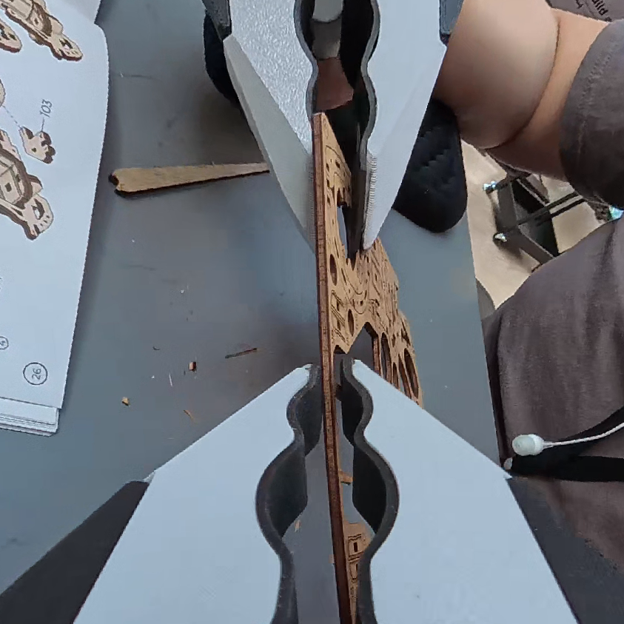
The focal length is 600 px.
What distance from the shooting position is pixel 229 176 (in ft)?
0.875

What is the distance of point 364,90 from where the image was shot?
0.187 m

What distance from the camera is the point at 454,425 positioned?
33.1cm

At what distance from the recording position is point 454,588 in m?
0.071

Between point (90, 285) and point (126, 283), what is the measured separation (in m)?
0.013

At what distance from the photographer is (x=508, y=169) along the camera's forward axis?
272.8 centimetres

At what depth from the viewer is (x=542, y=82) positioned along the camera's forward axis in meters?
0.436

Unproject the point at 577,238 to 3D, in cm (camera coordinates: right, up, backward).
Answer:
(120.0, 30.5, -272.5)

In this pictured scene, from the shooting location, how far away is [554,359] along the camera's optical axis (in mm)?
381

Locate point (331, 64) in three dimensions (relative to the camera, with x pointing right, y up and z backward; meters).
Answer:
(0.009, 0.095, -0.262)

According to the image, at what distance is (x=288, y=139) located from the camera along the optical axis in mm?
179

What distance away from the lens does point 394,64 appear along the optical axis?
186 millimetres

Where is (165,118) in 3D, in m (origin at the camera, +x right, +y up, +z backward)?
(-0.056, 0.072, -0.254)
